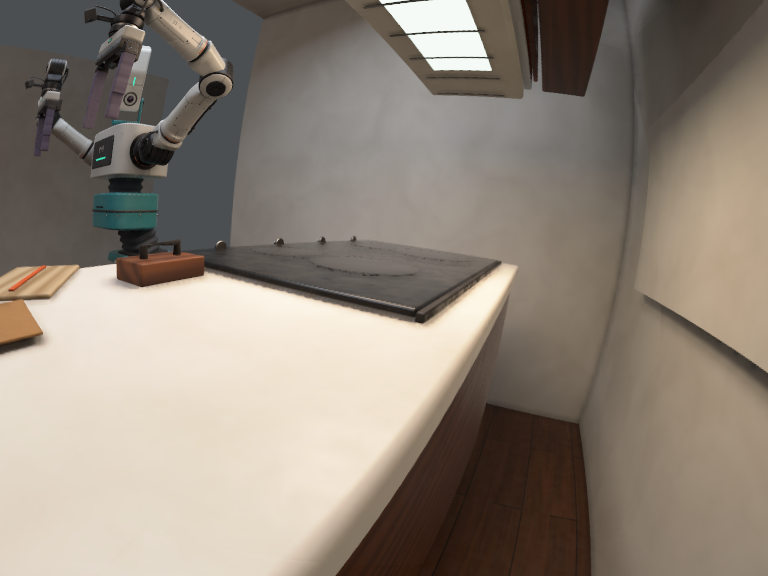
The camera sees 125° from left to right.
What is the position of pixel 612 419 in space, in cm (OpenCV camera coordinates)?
(98.0, 56.4, 122.0)

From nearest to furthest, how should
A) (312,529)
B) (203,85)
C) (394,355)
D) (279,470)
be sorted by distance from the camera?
(312,529) < (279,470) < (394,355) < (203,85)

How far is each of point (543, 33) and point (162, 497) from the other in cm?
123.1

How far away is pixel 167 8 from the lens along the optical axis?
451 mm

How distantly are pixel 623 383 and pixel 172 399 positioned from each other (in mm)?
1569

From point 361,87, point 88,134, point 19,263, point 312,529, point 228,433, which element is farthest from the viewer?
point 88,134

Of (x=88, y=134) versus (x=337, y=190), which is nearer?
(x=337, y=190)

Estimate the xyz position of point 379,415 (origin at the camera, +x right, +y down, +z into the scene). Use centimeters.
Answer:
(-0.3, 8.1, 21.4)

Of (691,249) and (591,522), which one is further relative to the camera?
(591,522)

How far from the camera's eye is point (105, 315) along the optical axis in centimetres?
29.8

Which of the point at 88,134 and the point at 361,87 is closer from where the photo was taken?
the point at 361,87

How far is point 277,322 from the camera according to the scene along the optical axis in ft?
1.201

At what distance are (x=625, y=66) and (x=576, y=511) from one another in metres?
2.265

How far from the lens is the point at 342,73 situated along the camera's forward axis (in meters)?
2.112

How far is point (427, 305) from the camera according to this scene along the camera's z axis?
0.468 meters

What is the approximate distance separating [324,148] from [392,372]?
7.386 feet

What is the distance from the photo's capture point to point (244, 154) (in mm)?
2558

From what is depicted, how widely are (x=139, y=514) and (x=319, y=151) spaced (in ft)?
7.946

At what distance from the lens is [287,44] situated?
7.423ft

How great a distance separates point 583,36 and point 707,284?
2.510ft

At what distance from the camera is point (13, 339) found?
17.7 centimetres

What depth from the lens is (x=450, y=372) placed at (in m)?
0.296

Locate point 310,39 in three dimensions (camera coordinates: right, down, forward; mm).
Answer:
(-557, -1882, 2174)
